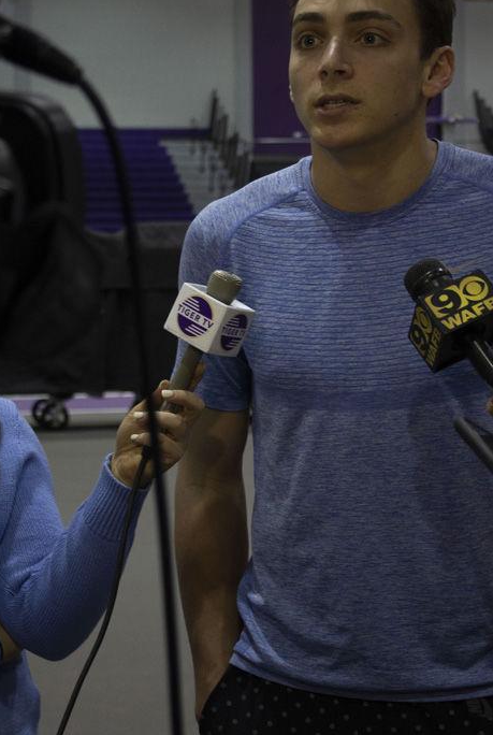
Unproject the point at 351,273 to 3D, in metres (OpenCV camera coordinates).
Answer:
(0.12, -0.10, 1.42)

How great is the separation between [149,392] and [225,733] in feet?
2.70

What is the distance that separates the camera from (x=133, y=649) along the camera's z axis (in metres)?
3.49

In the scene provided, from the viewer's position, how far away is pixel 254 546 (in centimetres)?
149

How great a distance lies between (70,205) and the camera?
0.63 m

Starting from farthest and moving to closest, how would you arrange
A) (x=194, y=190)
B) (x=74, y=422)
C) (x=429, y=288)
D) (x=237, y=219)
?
1. (x=194, y=190)
2. (x=74, y=422)
3. (x=237, y=219)
4. (x=429, y=288)

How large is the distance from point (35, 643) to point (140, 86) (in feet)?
42.2

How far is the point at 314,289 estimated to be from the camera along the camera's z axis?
1429mm

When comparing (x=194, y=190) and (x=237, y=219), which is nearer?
(x=237, y=219)

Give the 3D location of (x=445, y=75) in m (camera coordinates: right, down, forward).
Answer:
(0.23, -0.34, 1.49)

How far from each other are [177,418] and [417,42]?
0.53 meters

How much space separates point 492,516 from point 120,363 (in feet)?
16.5

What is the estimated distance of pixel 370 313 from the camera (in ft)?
4.61

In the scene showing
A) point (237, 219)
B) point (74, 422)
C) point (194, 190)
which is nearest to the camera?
point (237, 219)

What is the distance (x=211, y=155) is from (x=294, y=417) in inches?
486

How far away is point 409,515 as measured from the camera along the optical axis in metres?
1.37

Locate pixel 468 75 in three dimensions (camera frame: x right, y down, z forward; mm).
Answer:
(2462, -3230, 14132)

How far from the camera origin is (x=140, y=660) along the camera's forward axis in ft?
11.2

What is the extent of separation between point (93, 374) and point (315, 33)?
4.85m

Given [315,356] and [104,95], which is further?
[104,95]

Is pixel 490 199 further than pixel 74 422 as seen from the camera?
No

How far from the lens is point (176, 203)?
1305 cm

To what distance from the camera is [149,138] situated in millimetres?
13724
